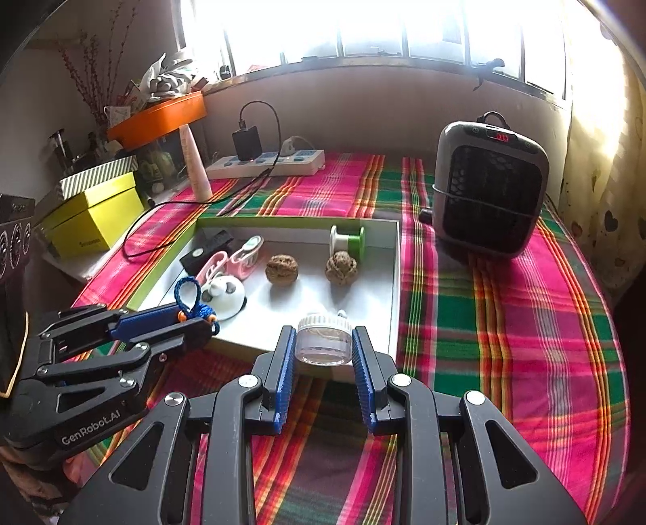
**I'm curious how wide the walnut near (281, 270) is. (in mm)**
30

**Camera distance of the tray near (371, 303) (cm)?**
20.5

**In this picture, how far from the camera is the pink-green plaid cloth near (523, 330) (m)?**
0.160

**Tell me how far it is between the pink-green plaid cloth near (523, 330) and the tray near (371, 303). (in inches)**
5.7

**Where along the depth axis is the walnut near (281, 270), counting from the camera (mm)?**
217

